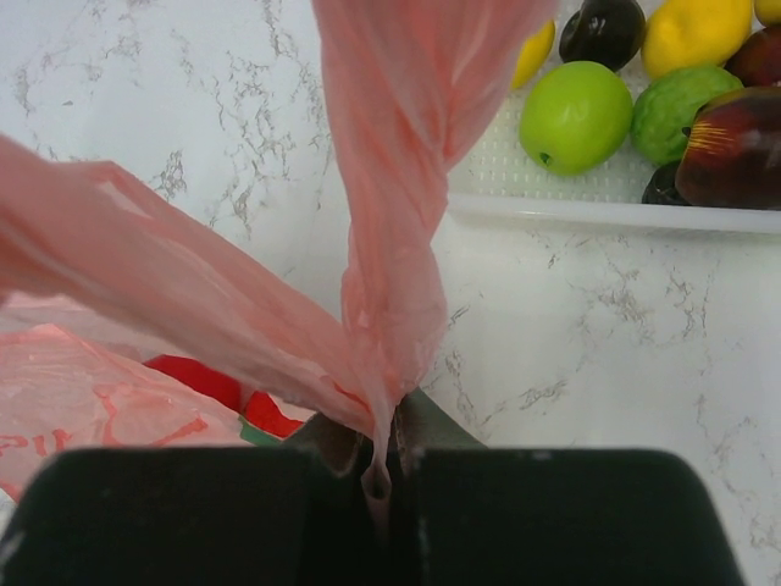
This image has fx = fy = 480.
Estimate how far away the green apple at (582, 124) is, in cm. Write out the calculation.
Actual size ≈ 7.6 cm
Edge pixels: (539, 81), (611, 154)
Size in pixels = sqrt((611 - 539)^2 + (154 - 81)^2) = 103 px
Depth = focal length * actual size / size in pixels = 480 * 7.6 / 103 = 35.4 cm
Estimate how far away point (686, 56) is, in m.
0.37
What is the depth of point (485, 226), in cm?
40.1
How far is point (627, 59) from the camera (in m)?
0.39
